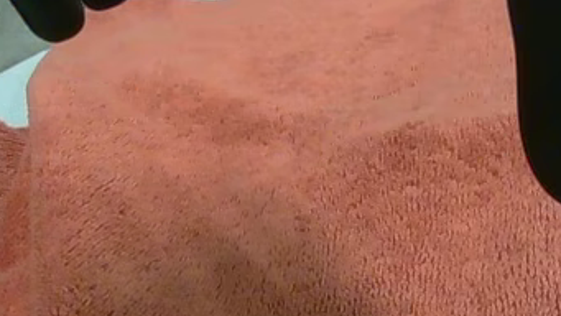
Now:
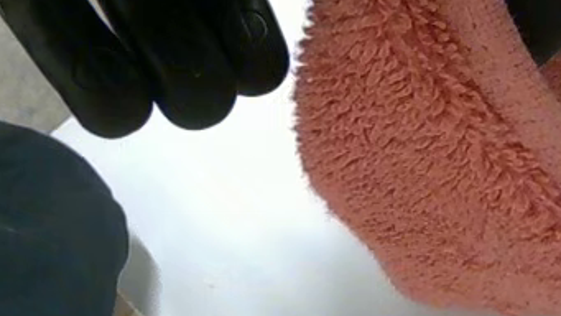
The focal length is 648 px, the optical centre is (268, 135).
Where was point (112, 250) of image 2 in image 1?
out of view
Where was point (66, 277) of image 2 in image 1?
out of view
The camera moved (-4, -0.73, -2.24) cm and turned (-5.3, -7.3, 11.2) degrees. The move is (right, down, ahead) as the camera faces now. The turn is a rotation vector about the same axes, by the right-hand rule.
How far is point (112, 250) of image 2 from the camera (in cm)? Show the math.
In image 1: out of view, so can't triangulate
Depth by eye ≈ 28.8 cm
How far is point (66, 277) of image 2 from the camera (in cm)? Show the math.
In image 1: out of view, so can't triangulate
Depth by eye ≈ 25.8 cm
